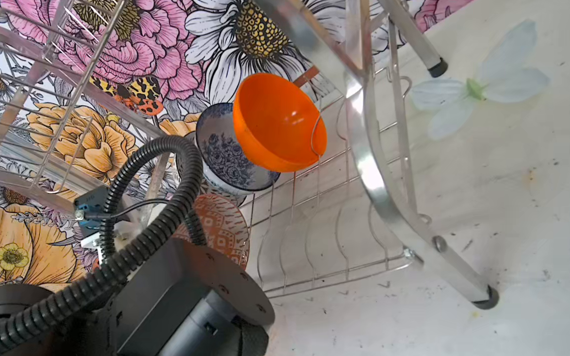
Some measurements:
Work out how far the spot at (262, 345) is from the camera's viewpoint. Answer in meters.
0.164
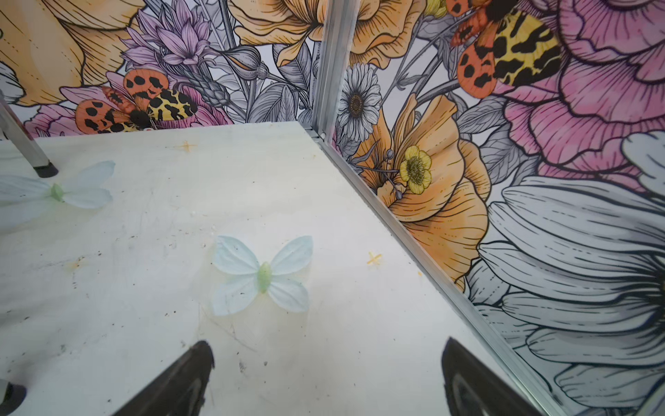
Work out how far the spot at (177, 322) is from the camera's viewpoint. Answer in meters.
0.189
